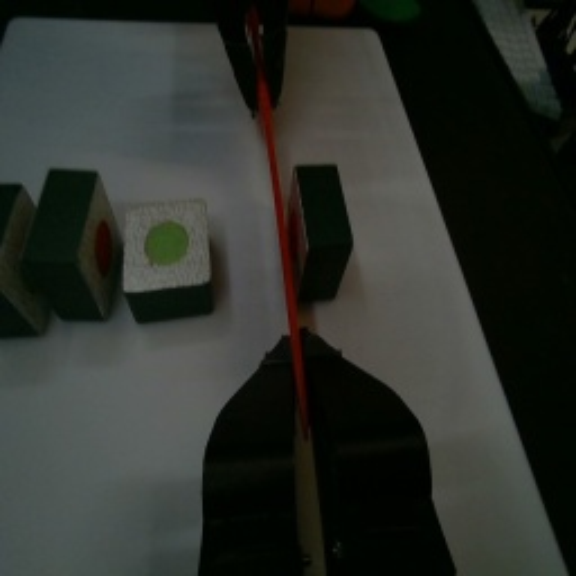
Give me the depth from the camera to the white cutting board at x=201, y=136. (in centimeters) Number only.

22

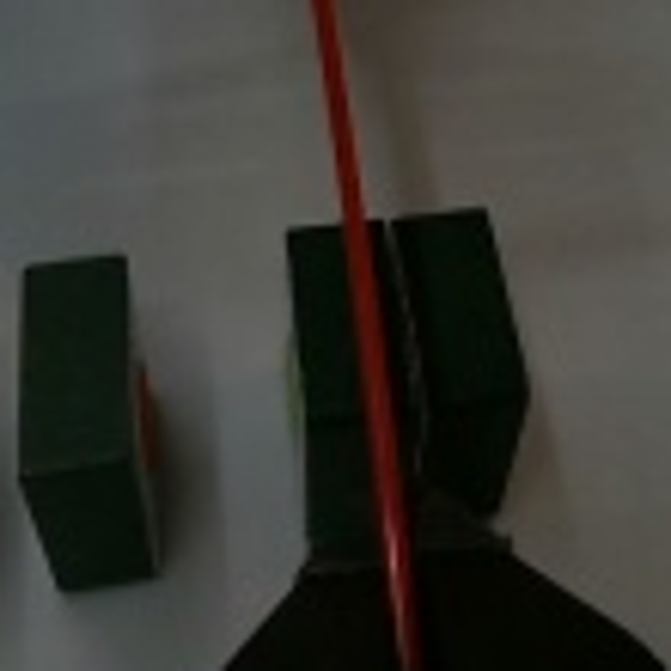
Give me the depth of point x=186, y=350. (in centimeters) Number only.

23

